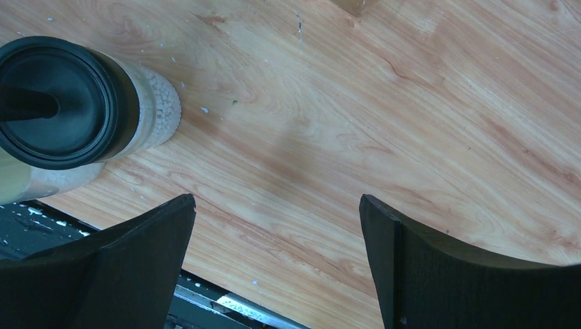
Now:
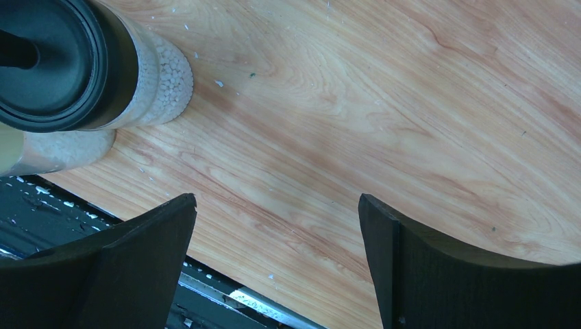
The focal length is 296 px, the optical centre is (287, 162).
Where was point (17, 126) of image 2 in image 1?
[35, 164]
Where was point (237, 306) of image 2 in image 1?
[224, 311]
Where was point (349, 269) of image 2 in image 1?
[324, 271]
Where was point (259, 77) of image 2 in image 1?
[241, 104]
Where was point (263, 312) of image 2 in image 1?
[248, 315]
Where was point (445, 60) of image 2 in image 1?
[402, 88]
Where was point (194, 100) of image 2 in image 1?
[181, 125]
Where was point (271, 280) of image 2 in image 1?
[255, 285]
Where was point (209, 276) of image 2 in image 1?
[197, 285]
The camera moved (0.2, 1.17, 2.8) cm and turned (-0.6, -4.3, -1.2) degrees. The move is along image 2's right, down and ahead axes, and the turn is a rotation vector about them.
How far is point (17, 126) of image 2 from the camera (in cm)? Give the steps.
In image 1: (35, 164)
Lens distortion: small
Without the rotation = (35, 164) rotated by (0.6, 4.3, 1.2) degrees = (71, 156)
Disparity in x = 71 - 17 = 54 px
Pixels from centre = 71 - 287 = -216 px
Depth = (focal length * move right - pixels from centre * move ahead) / disparity = (296 * 0.2 - (-216) * 2.8) / 54 = (59.2 - (-604.8)) / 54 = 664 / 54 = 12.3 cm
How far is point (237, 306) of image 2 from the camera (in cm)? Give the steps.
In image 1: (224, 311)
Lens distortion: small
Without the rotation = (224, 311) rotated by (0.6, 4.3, 1.2) degrees = (244, 304)
Disparity in x = 244 - 237 = 7 px, too small to triangulate
Depth by eye ≈ 25.7 cm
